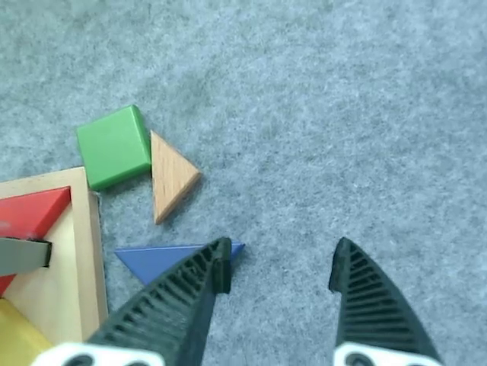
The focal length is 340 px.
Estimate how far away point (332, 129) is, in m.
0.170
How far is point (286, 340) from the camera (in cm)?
16.1
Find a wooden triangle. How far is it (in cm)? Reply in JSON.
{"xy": [168, 182], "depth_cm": 17.1}
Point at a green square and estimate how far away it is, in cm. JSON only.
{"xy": [113, 147], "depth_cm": 17.9}
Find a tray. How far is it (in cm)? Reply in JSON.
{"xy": [95, 260], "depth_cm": 17.8}
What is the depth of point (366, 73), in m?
0.171
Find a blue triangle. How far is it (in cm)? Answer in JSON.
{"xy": [151, 261], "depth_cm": 16.8}
